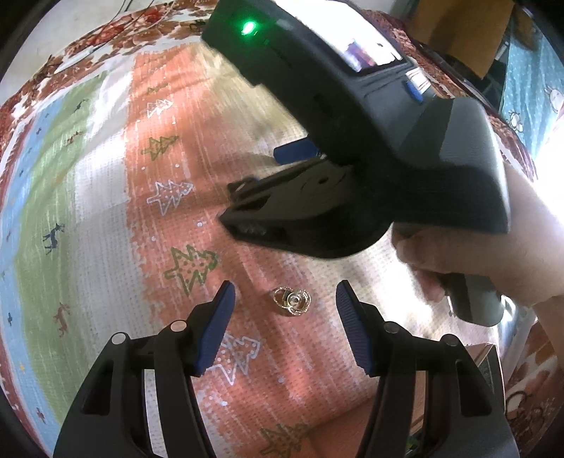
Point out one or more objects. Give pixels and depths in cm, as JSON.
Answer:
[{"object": "patterned cloth", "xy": [106, 197], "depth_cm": 14.7}]

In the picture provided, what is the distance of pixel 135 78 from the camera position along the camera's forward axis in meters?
0.22

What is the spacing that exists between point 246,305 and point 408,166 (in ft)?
0.43

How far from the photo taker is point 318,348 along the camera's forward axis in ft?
0.45

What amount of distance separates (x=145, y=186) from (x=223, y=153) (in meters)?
0.08

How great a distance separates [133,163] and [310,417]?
0.877 feet

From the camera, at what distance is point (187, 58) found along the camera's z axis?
0.26m

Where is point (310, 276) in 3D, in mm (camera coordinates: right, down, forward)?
(18, 32, 156)

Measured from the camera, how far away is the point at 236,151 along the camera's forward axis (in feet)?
0.62

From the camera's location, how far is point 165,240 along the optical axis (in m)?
0.15

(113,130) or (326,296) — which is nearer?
(326,296)

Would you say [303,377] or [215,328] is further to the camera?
[303,377]

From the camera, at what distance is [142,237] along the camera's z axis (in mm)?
143

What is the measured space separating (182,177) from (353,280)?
167 mm

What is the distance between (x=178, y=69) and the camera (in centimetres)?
24.1

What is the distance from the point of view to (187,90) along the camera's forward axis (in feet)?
0.73

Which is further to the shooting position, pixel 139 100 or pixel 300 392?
pixel 139 100

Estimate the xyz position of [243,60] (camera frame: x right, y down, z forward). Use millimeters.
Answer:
(-13, -52, 49)
